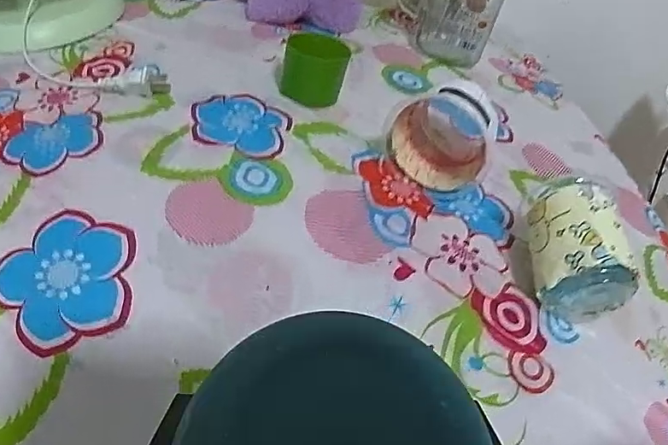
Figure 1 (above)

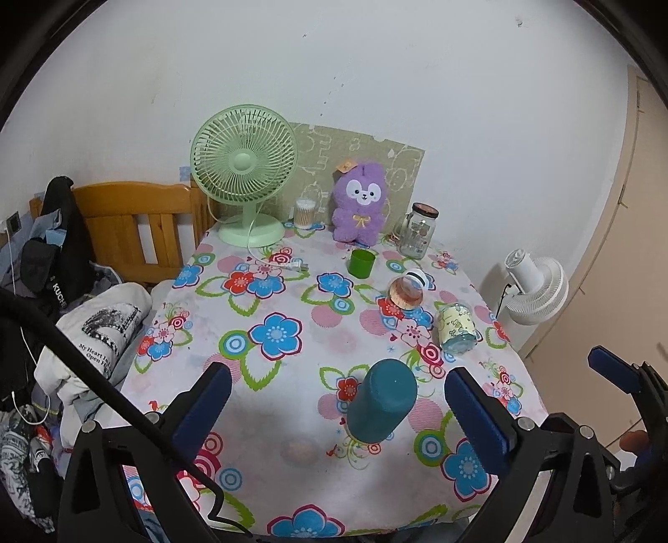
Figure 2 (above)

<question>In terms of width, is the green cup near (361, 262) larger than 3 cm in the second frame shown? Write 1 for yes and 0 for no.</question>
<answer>1</answer>
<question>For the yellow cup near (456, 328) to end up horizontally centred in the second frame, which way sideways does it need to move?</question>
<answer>Left.</answer>
